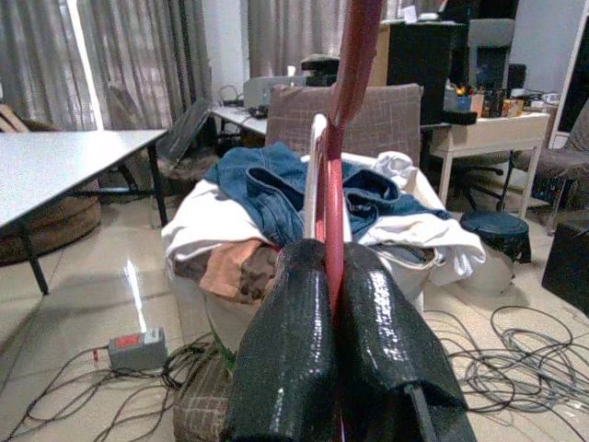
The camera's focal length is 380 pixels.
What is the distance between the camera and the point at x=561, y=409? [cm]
Approximately 101 centimetres.
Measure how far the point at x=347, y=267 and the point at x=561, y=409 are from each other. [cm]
Approximately 127 centimetres.
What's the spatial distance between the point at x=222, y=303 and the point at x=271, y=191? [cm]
Approximately 17 centimetres.
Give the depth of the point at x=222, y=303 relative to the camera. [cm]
Approximately 52 centimetres.
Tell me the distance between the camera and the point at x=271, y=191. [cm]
Approximately 51 centimetres.
